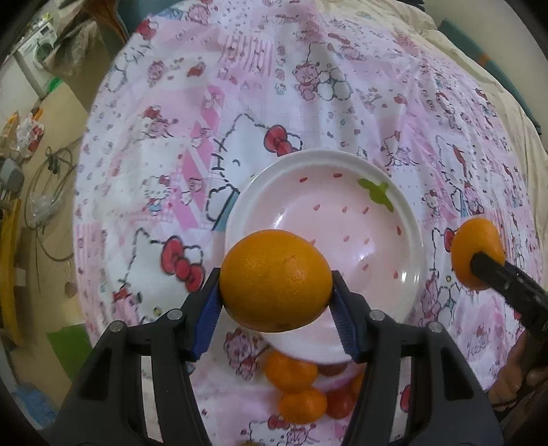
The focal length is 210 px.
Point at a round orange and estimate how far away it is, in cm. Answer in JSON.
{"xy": [274, 281], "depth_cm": 8.6}
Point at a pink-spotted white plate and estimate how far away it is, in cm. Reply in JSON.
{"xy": [332, 199], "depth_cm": 21.3}
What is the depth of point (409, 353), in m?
0.056
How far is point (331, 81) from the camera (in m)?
0.240
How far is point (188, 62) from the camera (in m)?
0.216
